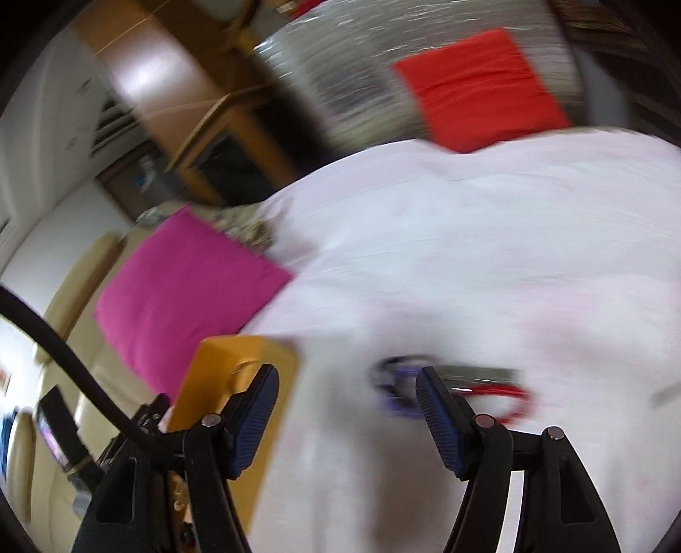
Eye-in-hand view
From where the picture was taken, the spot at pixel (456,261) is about 28 cm away.
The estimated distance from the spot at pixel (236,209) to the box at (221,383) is 65 cm.
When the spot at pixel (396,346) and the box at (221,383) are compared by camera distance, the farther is the box at (221,383).
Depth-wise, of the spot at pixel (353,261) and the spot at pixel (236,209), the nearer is the spot at pixel (353,261).
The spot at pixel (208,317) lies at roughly 43 cm from the camera.
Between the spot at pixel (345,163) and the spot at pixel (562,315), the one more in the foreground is the spot at pixel (562,315).
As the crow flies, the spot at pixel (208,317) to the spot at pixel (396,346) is 34 cm.
